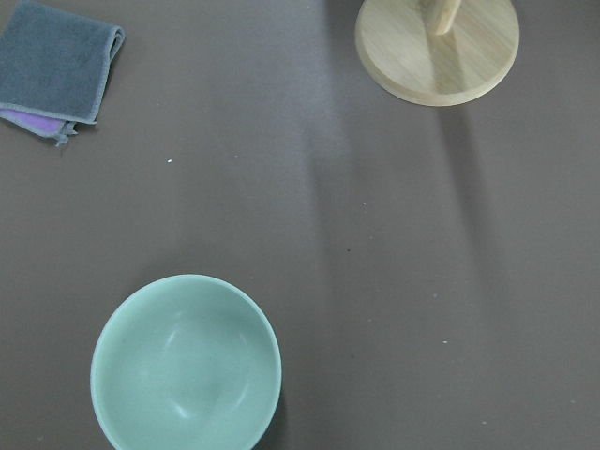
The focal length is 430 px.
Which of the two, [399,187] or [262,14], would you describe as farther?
[262,14]

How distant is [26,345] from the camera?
37.0cm

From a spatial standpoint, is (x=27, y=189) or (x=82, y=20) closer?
(x=27, y=189)

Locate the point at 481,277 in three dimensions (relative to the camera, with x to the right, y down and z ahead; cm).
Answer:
(14.9, 4.4, 35.9)

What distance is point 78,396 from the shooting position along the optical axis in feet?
1.178

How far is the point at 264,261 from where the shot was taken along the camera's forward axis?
0.375 meters

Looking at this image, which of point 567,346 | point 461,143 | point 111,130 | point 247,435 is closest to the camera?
point 247,435

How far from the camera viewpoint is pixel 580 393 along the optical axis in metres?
0.334

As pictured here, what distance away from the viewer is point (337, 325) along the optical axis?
14.09 inches

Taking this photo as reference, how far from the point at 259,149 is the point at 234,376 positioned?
19.9cm

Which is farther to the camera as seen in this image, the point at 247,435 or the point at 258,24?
the point at 258,24

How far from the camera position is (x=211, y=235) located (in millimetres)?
383

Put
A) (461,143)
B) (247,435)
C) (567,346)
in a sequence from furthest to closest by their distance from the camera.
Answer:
1. (461,143)
2. (567,346)
3. (247,435)

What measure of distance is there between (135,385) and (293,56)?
324 millimetres

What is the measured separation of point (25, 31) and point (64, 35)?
0.041 m

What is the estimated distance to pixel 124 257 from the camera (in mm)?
384

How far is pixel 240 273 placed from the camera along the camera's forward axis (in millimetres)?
374

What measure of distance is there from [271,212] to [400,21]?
21.9 centimetres

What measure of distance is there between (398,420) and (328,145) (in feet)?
0.779

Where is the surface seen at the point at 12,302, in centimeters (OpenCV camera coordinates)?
(-25.4, 6.9, 38.0)

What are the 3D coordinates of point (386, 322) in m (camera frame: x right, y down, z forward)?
(0.070, 0.081, 0.356)

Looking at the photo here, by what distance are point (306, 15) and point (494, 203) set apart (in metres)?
0.255

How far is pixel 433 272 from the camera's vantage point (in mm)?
363
